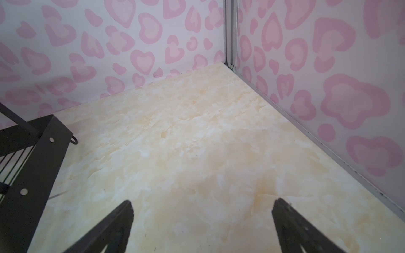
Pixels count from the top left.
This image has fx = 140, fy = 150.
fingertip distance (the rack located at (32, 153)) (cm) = 30.3
